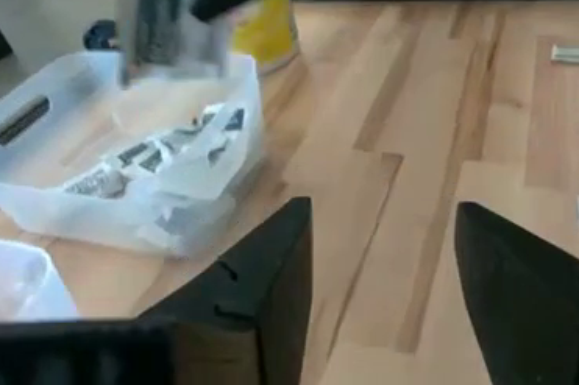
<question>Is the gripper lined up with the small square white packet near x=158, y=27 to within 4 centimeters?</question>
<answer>no</answer>
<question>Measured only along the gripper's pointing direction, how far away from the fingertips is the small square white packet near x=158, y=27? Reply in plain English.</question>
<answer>The approach-axis offset between the TCP and the small square white packet near x=158, y=27 is 13 centimeters.</answer>
